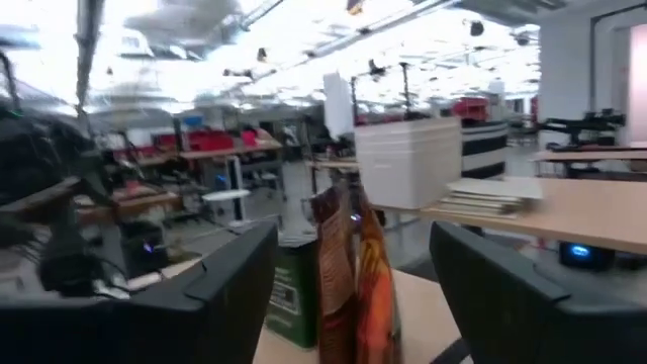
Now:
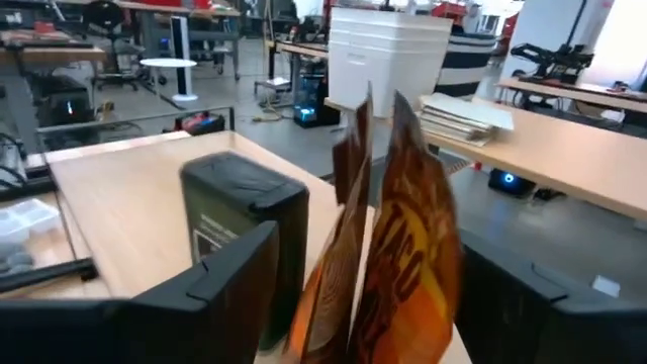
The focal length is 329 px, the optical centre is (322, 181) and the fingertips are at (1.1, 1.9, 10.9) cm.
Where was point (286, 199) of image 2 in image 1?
[308, 243]
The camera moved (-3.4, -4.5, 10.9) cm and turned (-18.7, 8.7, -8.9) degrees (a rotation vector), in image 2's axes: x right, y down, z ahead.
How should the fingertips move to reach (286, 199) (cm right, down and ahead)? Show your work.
Match in image 1: (308, 243)
Lens distortion: small
Without the rotation = (308, 243) rotated by (18.7, -8.7, 8.9) degrees = (256, 128)
Shift in y = 128 − 199 = -71 px
Pixels from centre = 128 − 181 = -53 px
Depth = (focal length × move down − pixels from centre × move ahead) ÷ shift = (329 × (-4.5) − (-53) × 10.9) ÷ (-71) = (-1480.5 − (-577.7)) ÷ (-71) = -902.8 ÷ (-71) = 12.7 cm
Right of the camera = (x − centre x) × depth ÷ focal length = (286 − 322) × 12.7 ÷ 329 = -1.4 cm
Down from the camera = (y − centre y) × depth ÷ focal length = (199 − 181) × 12.7 ÷ 329 = 0.7 cm
From the fingertips = (right, down, depth) − fingertips = (-1.4, 0.7, 12.7) − (1.1, 1.9, 10.9) = (-2.5, -1.2, 1.8) cm
Would the fingertips close on that exact spot? no
